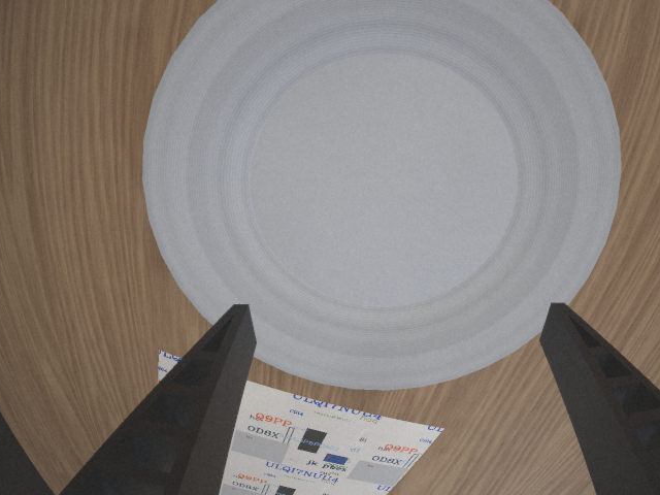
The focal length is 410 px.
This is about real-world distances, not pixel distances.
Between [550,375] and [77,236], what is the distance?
320 mm

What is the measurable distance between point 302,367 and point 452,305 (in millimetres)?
90

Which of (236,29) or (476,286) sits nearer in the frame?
(236,29)

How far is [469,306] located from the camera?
8.30 inches

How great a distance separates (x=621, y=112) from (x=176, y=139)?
213 millimetres

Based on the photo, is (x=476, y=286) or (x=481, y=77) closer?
(x=481, y=77)

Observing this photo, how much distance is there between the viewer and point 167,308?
0.24 meters

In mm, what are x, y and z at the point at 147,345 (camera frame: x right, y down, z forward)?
(-125, 66, 258)

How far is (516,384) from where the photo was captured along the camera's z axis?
250 millimetres

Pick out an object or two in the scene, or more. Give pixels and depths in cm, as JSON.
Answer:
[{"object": "plate", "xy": [382, 179], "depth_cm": 18.7}]

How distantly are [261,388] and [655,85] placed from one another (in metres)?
0.30

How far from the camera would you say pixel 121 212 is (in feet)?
0.69

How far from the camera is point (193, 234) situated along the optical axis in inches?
7.69

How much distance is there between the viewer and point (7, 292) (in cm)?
25.2

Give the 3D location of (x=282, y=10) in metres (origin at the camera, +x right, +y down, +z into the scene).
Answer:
(-0.021, -0.093, 0.144)

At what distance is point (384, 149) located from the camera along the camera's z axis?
180 mm

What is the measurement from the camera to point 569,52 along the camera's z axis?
0.14 m
